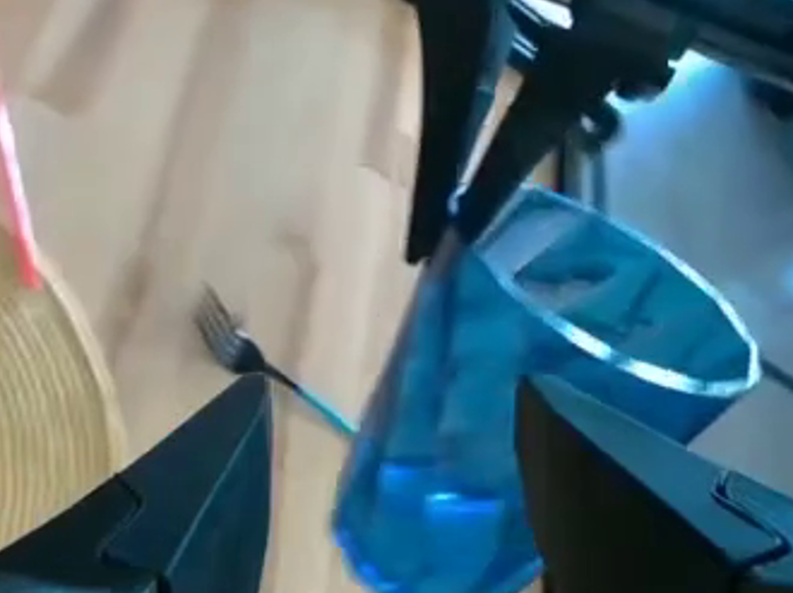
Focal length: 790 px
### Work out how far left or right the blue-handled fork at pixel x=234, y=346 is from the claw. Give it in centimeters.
left by 7.4 cm

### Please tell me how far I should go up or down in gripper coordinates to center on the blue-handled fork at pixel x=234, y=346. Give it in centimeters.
down by 14.7 cm

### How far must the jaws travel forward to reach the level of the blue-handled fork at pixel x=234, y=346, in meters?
0.335 m

